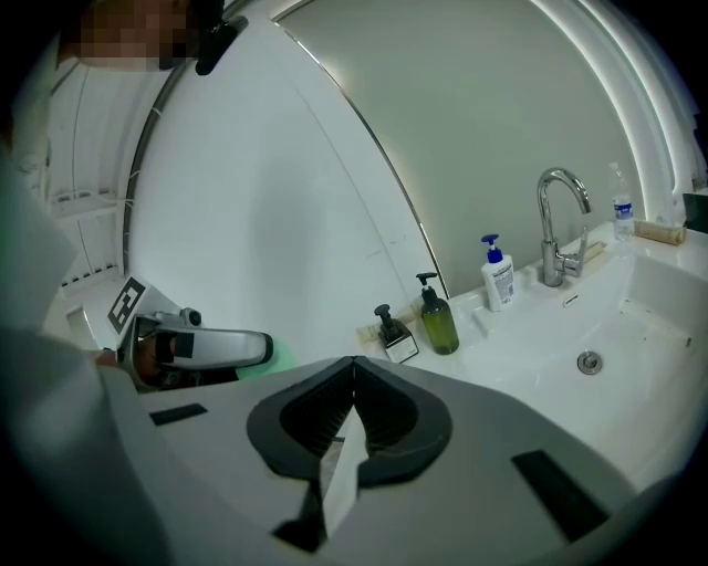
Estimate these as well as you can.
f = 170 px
| pixel (447,355) distance from viewpoint (centimetres) | 30.7 |
| pixel (200,272) vs pixel (319,232) nearer | pixel (319,232) |
| pixel (248,167) observed depth (centimetres) | 42.5 |
| pixel (455,221) range from camera (centimetres) | 37.4 |
